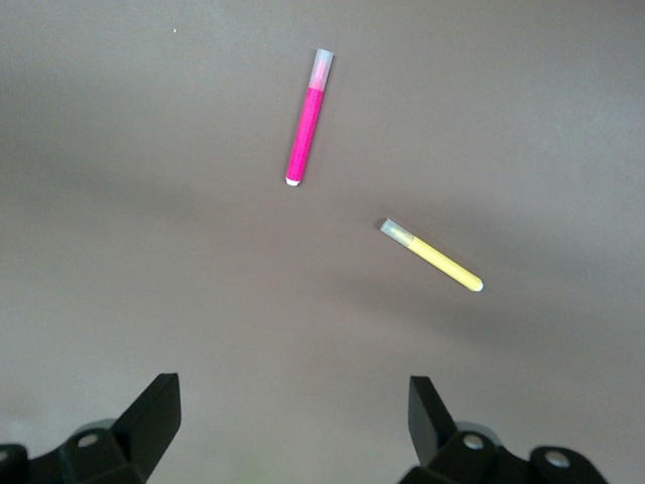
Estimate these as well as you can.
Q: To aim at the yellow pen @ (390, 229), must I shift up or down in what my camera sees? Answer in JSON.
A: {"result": "up"}
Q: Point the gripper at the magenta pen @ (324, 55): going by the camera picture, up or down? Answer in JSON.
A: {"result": "up"}
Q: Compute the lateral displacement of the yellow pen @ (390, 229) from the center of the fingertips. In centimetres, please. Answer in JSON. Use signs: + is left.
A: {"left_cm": -8.4}
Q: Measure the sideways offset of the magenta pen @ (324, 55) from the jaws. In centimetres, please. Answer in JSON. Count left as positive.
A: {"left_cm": -1.2}
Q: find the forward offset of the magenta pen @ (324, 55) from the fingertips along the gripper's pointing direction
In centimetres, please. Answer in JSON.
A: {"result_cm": 23.2}
